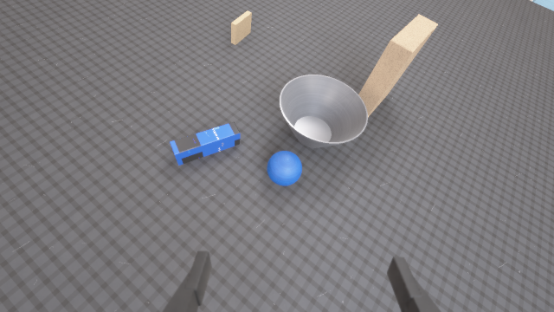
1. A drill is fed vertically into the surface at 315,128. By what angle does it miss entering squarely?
0°
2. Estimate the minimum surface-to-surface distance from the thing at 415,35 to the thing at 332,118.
0.022 m
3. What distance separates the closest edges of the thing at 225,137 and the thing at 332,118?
0.059 m
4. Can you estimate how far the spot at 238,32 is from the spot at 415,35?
0.278 m
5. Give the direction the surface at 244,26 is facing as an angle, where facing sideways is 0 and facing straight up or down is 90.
0°
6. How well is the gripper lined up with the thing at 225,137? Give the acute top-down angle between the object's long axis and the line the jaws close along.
30°
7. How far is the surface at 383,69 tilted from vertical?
0°
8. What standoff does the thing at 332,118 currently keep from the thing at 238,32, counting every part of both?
0.166 m
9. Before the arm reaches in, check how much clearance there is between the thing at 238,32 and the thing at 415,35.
0.233 m
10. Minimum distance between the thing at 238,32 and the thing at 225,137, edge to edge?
0.196 m
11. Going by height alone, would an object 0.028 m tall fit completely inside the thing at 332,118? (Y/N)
Y
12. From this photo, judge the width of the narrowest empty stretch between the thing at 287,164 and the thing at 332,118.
0.021 m
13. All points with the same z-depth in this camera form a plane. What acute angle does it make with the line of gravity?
57°
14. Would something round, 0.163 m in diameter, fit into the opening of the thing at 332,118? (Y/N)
N
